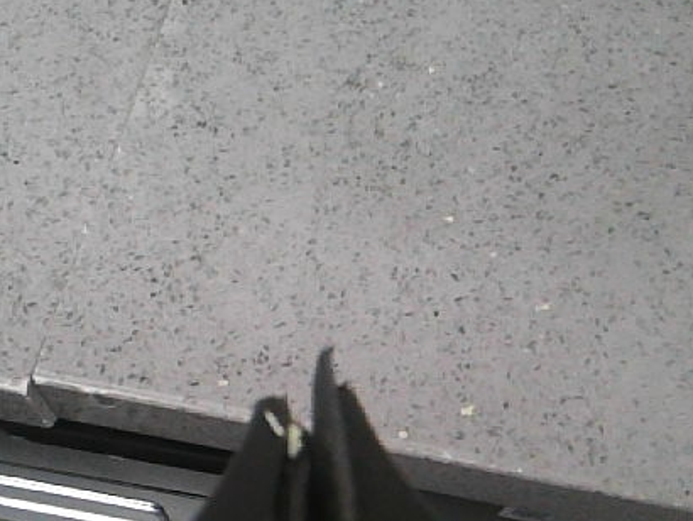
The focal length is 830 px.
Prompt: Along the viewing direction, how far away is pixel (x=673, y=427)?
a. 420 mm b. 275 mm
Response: b

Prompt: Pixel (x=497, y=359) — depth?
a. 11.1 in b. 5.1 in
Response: a

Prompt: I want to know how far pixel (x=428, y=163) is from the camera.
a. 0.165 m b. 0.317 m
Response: b

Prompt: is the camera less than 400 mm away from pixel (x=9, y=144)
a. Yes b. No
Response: a

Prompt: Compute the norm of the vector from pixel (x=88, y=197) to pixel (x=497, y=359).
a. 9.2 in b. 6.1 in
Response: b

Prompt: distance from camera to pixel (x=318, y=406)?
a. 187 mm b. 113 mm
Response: b

